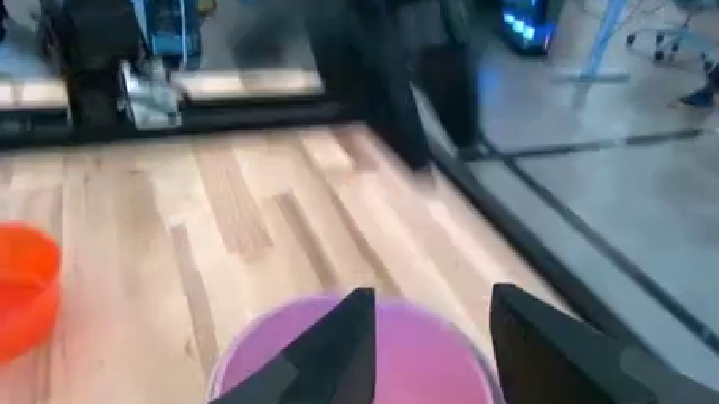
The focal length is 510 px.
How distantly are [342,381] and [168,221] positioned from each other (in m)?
0.472

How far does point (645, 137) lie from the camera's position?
102.17 inches

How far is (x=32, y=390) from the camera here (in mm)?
340

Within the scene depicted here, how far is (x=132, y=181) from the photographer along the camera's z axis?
0.546m

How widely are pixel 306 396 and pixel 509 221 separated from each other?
1.684 feet

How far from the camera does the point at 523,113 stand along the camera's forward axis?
8.649 ft

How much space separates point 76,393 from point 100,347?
39 mm

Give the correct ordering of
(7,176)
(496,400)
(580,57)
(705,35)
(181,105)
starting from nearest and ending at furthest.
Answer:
(496,400) < (7,176) < (181,105) < (580,57) < (705,35)

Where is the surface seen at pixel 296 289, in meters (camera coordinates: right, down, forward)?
(-0.054, 0.076, 0.444)

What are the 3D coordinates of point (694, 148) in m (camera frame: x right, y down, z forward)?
(1.742, -0.282, 2.556)

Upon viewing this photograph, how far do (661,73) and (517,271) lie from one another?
12.110ft

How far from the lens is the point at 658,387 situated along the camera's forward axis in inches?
2.39

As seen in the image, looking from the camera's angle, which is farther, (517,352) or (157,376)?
(157,376)

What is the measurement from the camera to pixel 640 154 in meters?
2.426

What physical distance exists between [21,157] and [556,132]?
238.3 cm

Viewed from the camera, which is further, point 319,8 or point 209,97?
point 209,97

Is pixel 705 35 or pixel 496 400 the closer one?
pixel 496 400

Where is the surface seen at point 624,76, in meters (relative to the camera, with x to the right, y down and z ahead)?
(1.776, -0.837, 3.341)

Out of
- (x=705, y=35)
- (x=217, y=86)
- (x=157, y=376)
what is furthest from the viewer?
(x=705, y=35)

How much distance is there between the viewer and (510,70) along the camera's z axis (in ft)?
10.298

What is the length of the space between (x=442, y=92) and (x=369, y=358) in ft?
0.771

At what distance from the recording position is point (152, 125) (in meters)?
0.604

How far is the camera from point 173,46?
234.3 centimetres
